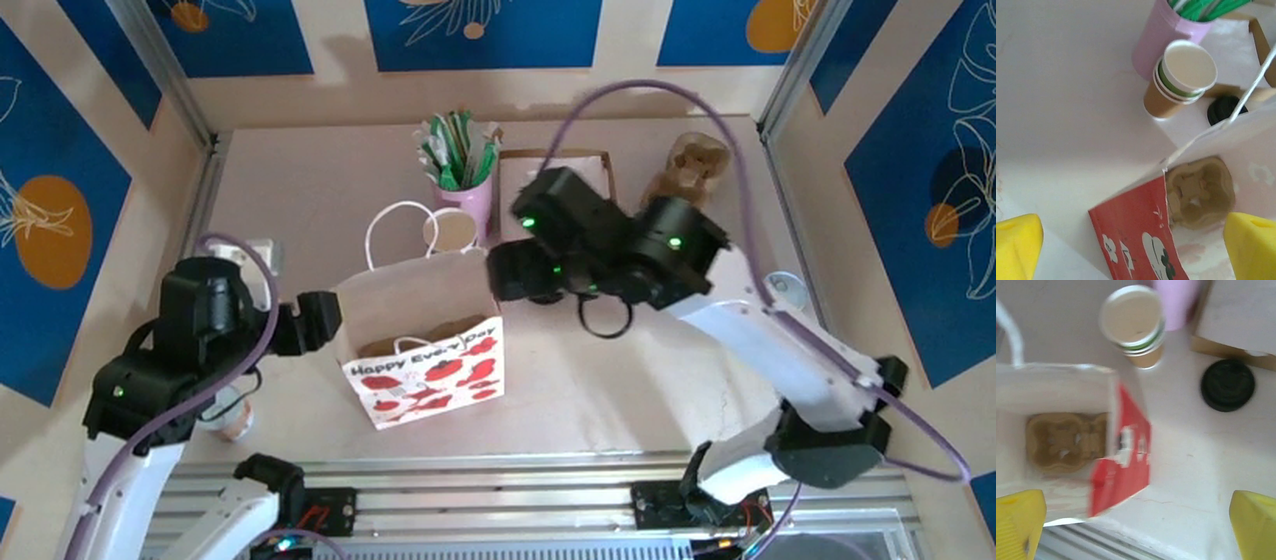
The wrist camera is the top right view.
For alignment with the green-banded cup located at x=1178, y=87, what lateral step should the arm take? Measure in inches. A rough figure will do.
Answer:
right by 3
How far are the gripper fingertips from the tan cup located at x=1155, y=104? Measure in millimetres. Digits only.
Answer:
319
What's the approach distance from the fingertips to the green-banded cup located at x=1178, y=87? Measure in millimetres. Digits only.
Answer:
260
